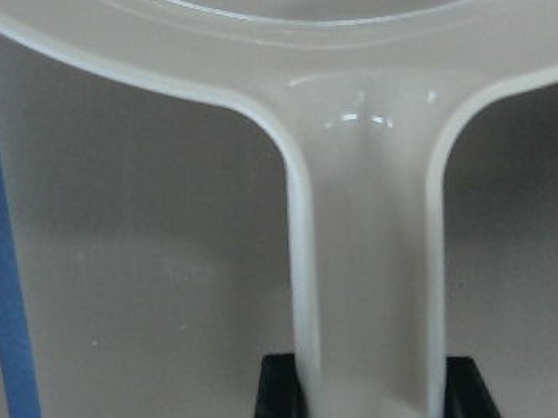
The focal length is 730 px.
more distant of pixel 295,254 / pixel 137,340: pixel 137,340
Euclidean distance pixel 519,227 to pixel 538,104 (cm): 3.7
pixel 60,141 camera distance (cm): 20.8
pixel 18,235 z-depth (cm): 21.6
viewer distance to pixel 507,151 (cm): 21.1
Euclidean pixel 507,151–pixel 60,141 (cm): 12.7
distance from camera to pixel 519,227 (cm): 21.7
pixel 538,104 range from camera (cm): 20.7
